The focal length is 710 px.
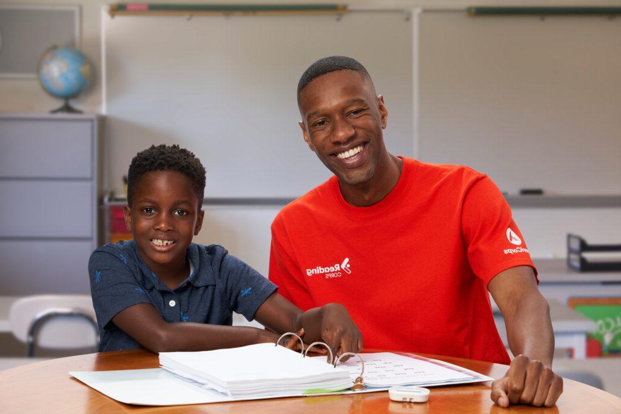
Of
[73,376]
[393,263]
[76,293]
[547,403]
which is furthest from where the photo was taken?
[76,293]

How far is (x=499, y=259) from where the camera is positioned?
1543 mm

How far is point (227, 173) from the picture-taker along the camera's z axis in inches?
204

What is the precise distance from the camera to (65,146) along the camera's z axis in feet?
15.8

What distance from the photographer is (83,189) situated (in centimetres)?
482

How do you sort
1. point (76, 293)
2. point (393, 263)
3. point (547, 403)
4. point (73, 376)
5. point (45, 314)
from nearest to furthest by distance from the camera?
point (547, 403) → point (73, 376) → point (393, 263) → point (45, 314) → point (76, 293)

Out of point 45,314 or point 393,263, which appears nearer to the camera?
point 393,263

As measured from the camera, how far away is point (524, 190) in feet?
17.0

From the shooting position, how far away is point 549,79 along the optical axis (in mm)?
5207

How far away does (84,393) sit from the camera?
1.14 metres

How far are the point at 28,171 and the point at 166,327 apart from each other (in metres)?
3.73

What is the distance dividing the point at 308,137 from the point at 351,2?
3.54 m

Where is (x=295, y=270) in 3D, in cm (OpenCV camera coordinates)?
(-4, 17, 186)

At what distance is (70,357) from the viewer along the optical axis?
56.4 inches

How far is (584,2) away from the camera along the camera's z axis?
16.9 feet

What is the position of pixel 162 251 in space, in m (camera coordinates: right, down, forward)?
(-0.34, 0.10, 1.64)

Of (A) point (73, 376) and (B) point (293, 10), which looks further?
(B) point (293, 10)

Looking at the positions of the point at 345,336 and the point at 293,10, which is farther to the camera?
the point at 293,10

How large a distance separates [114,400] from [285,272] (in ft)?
2.77

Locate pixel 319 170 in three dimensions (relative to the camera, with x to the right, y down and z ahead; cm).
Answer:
(6, -27, 520)

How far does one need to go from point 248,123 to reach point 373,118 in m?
3.51

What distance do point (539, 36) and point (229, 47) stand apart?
226 centimetres

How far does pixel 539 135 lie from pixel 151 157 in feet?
13.4
